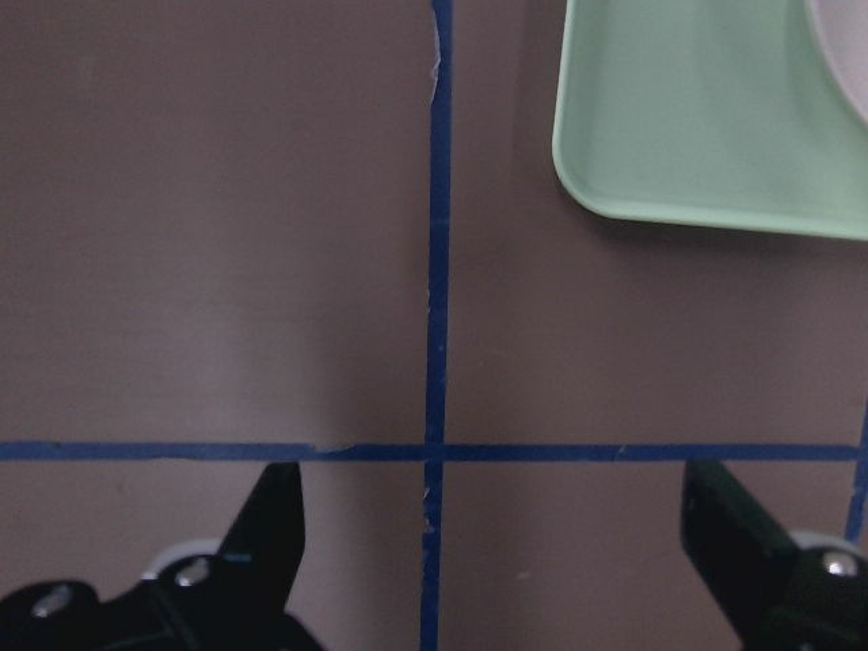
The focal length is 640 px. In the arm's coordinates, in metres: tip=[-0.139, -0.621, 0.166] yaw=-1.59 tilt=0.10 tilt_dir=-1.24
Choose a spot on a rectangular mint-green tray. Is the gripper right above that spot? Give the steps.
Rectangular mint-green tray: at (703, 115)
Going straight down, the gripper lands at: (445, 346)
Gap right in the image ≈ 0.125 m
Gap up in the image ≈ 0.109 m
Image right, in the arm's axes = (cos(yaw), sin(yaw)) = (cos(-1.59), sin(-1.59)) = (-0.019, -1.000)
Image up, in the arm's axes = (-sin(yaw), cos(yaw)) = (1.000, -0.019)
Move = gap right · image right + gap up · image up = 0.125 · (-0.019, -1.000) + 0.109 · (1.000, -0.019) = (0.107, -0.127) m
Target = tip + move = (-0.139, -0.621) + (0.107, -0.127) = (-0.032, -0.748) m
Length of the move = √(0.107² + (-0.127)²) = 0.166 m
Lined up (within 0.02 m)? 0.166 ≥ 0.02, so no
